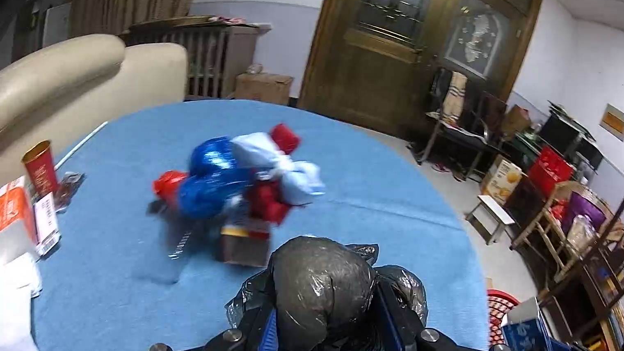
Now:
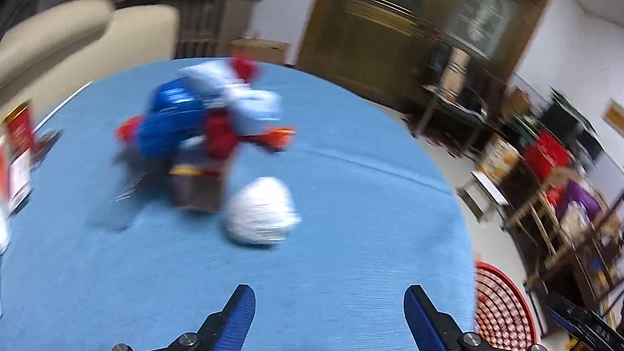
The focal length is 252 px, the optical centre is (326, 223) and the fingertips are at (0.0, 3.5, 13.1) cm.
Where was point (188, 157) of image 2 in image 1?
[234, 218]
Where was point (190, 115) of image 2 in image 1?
[240, 185]
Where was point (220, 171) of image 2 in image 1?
[267, 233]
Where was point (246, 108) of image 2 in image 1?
[296, 181]
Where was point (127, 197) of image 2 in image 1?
[178, 257]
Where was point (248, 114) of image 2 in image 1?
[298, 187]
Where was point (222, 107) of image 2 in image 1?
[274, 180]
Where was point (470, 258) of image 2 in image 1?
[483, 289]
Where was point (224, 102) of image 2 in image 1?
[276, 175]
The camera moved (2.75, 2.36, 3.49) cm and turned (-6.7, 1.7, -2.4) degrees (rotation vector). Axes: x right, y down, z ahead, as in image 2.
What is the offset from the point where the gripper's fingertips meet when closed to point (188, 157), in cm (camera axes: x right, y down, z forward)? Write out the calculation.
In image 1: (234, 218)
Lens distortion: too large to triangulate
Depth by eye ≈ 20.3 cm
Right of the camera ≈ -12.8 cm
Down from the camera ≈ -6.1 cm
From the fingertips = (right, down, depth) - fingertips = (-12.8, -6.1, 20.3) - (0.0, 3.5, 13.1) = (-12.8, -9.6, 7.2) cm
If I closed now, would that point be between the fingertips? no
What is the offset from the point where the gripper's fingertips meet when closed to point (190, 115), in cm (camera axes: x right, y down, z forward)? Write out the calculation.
In image 1: (240, 185)
Lens distortion: too large to triangulate
Depth by eye ≈ 16.5 cm
Right of the camera ≈ -10.8 cm
Down from the camera ≈ -8.5 cm
From the fingertips = (right, down, depth) - fingertips = (-10.8, -8.5, 16.5) - (0.0, 3.5, 13.1) = (-10.8, -12.0, 3.4) cm
If I closed now, would that point be between the fingertips? no
